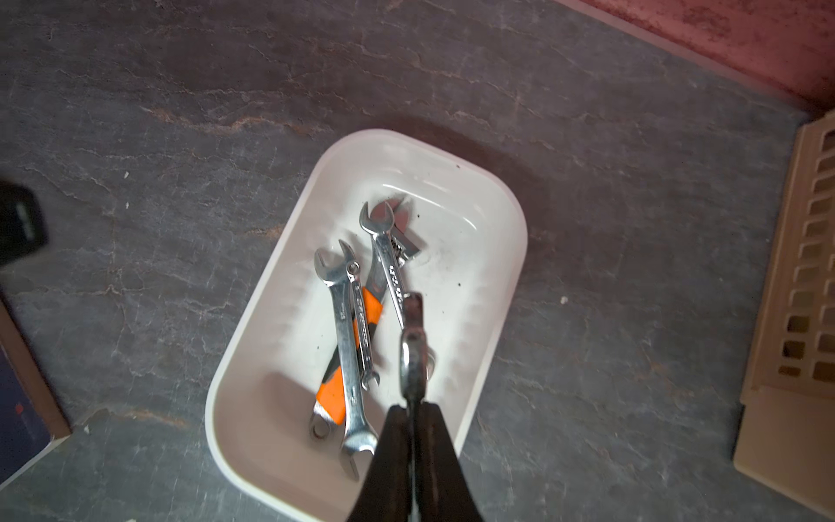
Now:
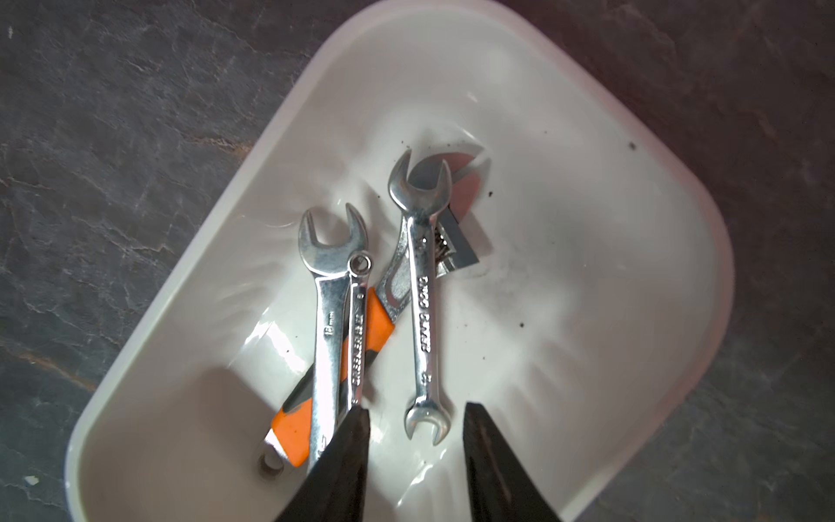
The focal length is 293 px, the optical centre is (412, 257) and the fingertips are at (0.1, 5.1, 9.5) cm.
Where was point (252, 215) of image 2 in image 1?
[286, 262]
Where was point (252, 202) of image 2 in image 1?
[286, 254]
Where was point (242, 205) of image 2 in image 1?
[281, 258]
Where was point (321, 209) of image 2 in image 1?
[324, 250]
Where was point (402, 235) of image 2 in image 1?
[374, 250]
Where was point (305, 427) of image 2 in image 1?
[340, 389]
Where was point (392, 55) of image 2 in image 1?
[348, 161]
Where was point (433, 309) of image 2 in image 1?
[402, 286]
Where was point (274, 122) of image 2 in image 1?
[295, 209]
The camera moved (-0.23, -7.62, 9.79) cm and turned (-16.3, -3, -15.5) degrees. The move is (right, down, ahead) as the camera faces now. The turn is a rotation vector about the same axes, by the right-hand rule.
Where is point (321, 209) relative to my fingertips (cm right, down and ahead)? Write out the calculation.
Same point in image 1: (324, 250)
Lens distortion: small
Without the rotation = (324, 250) rotated by (16.3, 3, 15.5) degrees = (353, 142)
Shift in y = 142 − 209 = -67 px
Pixels from centre = 142 − 257 = -115 px
Depth = (focal length × move down − pixels from centre × move ahead) / shift = (293 × (-7.62) − (-115) × 9.79) / (-67) = (-2232.66 − (-1125.85)) / (-67) = -1106.81 / (-67) = 16.5 cm
Right of the camera ≈ -5.1 cm
Down from the camera ≈ -2.5 cm
From the fingertips = (right, down, depth) − fingertips = (-5.1, -2.5, 16.5) − (0.1, 5.1, 9.5) = (-5.2, -7.6, 7.0) cm
Would closing now pinch that exact spot? no
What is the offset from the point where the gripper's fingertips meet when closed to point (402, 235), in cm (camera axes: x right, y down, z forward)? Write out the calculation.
Same point in image 1: (374, 250)
Lens distortion: small
Without the rotation = (374, 250) rotated by (16.3, 3, 15.5) degrees = (403, 156)
Shift in y = 156 − 235 = -79 px
Pixels from centre = 156 − 257 = -101 px
Depth = (focal length × move down − pixels from centre × move ahead) / shift = (293 × (-7.62) − (-101) × 9.79) / (-79) = (-2232.66 − (-988.79)) / (-79) = -1243.87 / (-79) = 15.7 cm
Right of the camera = (x − centre x) × depth / focal length = (402 − 412) × 15.7 / 293 = -0.5 cm
Down from the camera = (y − centre y) × depth / focal length = (235 − 257) × 15.7 / 293 = -1.2 cm
From the fingertips = (right, down, depth) − fingertips = (-0.5, -1.2, 15.7) − (0.1, 5.1, 9.5) = (-0.6, -6.3, 6.2) cm
Would closing now pinch that exact spot? no
